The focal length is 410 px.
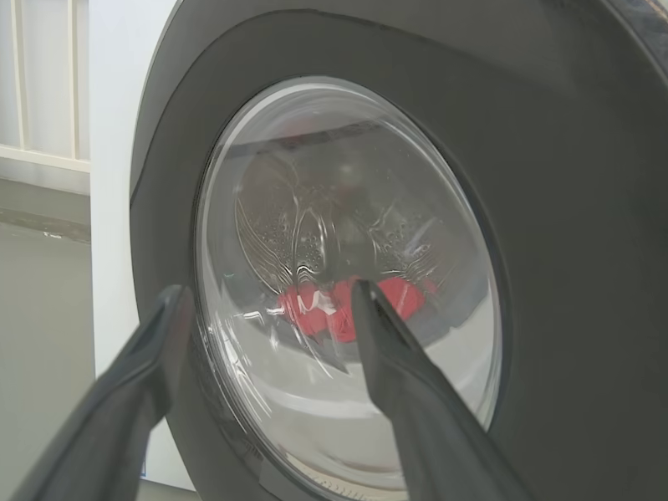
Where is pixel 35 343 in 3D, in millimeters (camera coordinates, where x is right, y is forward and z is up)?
(-616, 789, -196)

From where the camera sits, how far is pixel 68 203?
1254 millimetres

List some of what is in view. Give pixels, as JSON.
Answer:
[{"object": "clothes", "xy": [335, 308]}]

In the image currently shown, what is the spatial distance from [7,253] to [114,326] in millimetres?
888

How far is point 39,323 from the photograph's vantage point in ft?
2.777

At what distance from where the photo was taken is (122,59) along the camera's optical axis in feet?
1.167

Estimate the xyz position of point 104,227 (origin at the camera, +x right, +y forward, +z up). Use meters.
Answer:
(-0.253, 0.427, 0.024)

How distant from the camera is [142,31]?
0.347 metres

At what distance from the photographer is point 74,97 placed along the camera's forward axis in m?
1.112

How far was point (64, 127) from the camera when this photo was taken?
3.813ft

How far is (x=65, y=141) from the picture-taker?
118.7cm

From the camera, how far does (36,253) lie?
108.9 centimetres
